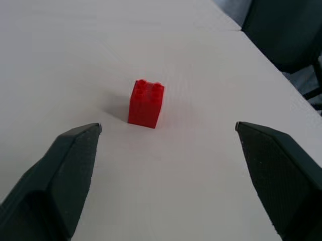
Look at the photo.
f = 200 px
**What's your best estimate of how long the red cube at 145,104 is, in m? Roughly is fine. Reply in plain English.**
The estimated length of the red cube at 145,104 is 0.05 m.

**0.057 m: is the red cube at 145,104 wider than that?**
Nope.

